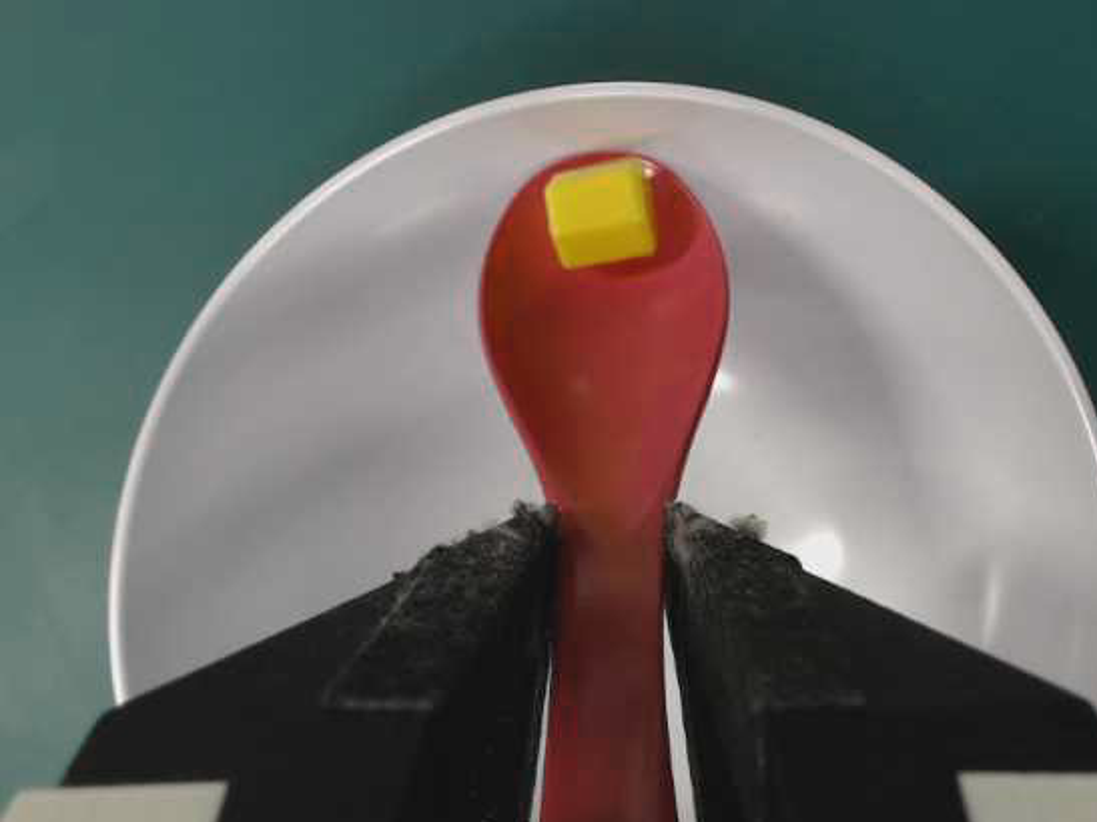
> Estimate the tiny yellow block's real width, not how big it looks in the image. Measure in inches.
0.6 inches
